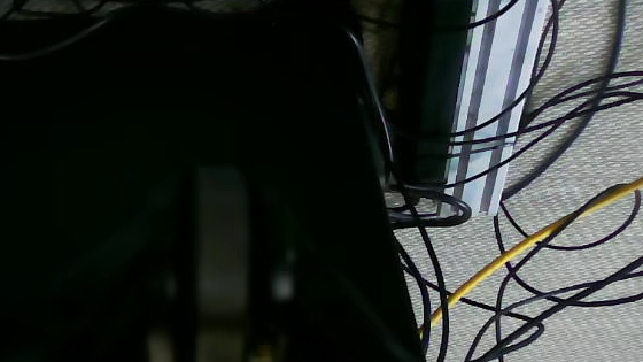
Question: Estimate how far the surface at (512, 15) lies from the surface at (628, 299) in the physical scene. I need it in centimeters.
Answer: 42.2

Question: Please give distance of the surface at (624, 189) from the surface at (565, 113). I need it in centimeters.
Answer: 11.5

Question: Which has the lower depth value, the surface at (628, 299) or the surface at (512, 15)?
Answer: surface at (512, 15)

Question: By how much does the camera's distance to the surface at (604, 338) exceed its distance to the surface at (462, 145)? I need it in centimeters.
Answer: 22.3

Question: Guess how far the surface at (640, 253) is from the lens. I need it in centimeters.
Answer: 73.9

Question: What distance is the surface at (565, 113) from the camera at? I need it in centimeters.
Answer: 63.5

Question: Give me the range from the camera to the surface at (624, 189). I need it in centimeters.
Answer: 68.6

